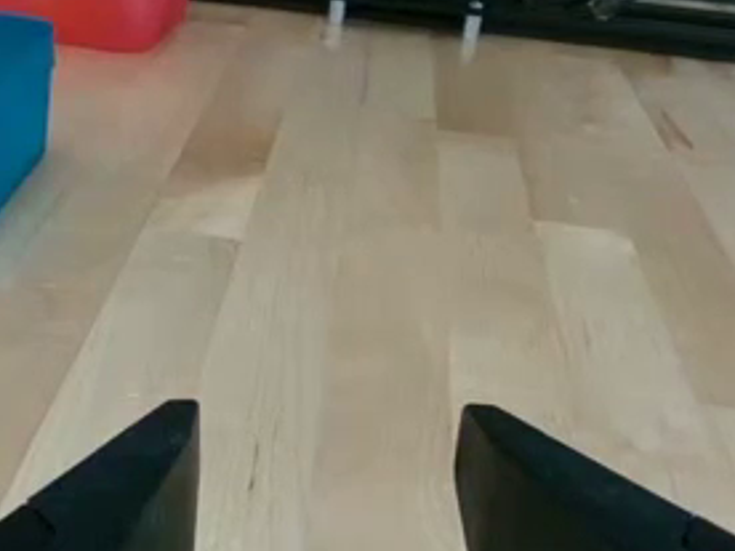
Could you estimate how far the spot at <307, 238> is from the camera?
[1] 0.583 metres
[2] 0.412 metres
[2] 0.412 metres
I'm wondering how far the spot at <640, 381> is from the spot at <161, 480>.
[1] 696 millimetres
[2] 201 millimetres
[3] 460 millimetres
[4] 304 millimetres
[4] 304 millimetres
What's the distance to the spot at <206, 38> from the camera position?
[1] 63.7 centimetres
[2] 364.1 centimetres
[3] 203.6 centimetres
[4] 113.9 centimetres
[1] 63.7 centimetres
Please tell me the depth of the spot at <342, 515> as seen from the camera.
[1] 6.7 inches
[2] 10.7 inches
[2] 10.7 inches
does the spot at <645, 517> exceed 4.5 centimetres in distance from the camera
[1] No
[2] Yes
[2] Yes
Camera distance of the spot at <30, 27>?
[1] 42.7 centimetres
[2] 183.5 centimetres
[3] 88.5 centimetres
[1] 42.7 centimetres
